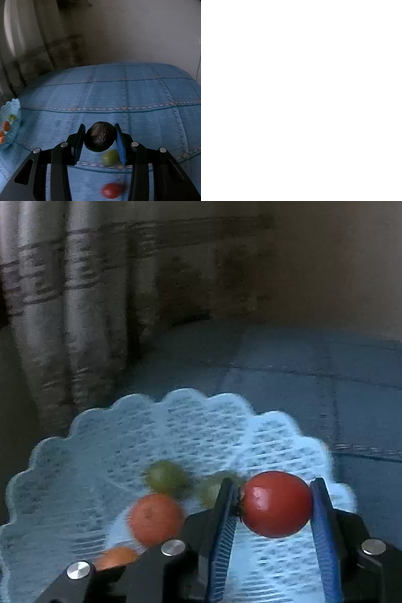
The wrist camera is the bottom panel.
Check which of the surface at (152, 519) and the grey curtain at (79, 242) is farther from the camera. The grey curtain at (79, 242).
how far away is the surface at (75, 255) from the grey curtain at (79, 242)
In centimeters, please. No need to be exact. Approx. 1 cm.
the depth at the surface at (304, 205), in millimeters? Approx. 903 mm.
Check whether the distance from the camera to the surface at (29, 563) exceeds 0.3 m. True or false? False.
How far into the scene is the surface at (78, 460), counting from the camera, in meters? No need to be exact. Approx. 0.23 m.
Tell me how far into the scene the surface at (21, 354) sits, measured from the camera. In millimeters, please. Approx. 268 mm.
